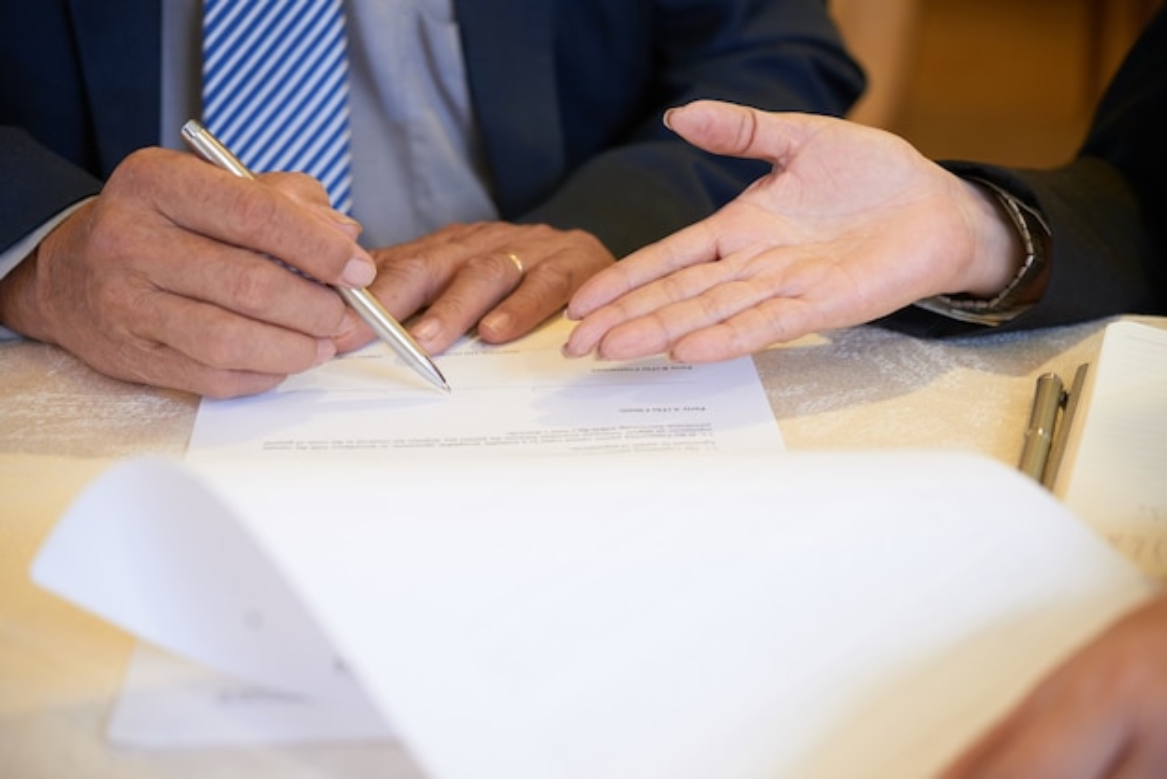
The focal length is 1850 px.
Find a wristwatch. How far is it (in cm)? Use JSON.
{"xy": [1016, 284], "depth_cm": 73.7}
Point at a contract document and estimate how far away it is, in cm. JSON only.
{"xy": [496, 405], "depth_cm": 67.1}
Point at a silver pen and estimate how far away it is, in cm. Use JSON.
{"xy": [349, 295], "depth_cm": 67.9}
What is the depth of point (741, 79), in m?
0.94
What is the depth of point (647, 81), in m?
1.01
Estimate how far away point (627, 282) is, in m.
0.70
